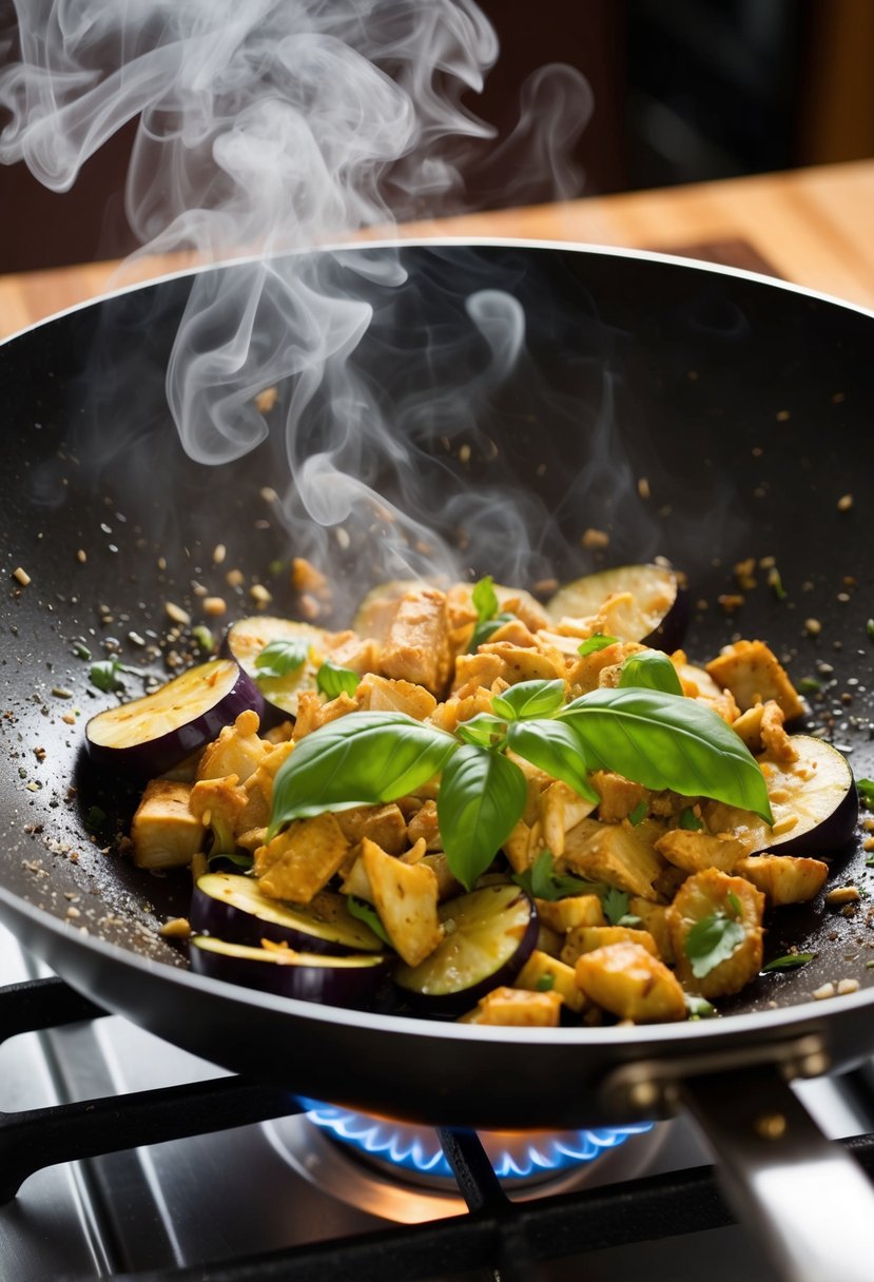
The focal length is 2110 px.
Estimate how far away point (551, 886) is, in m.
0.577
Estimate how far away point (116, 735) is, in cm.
62.0
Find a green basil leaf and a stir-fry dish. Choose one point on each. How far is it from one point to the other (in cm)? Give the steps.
Green basil leaf: pixel (669, 745), depth ≈ 55.2 cm
Stir-fry dish: pixel (485, 801), depth ≈ 54.0 cm
Difference across the image ≈ 5.1 cm
Depth difference = 55.2 - 54.0 = 1.2 cm
Distance = sqrt(difference across the image^2 + depth difference^2) = sqrt(5.1^2 + 1.2^2) = 5.2 cm
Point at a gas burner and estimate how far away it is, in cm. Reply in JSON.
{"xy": [423, 1168], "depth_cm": 55.7}
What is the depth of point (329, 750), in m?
0.544
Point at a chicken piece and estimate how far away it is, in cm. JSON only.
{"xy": [404, 901], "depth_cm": 54.8}
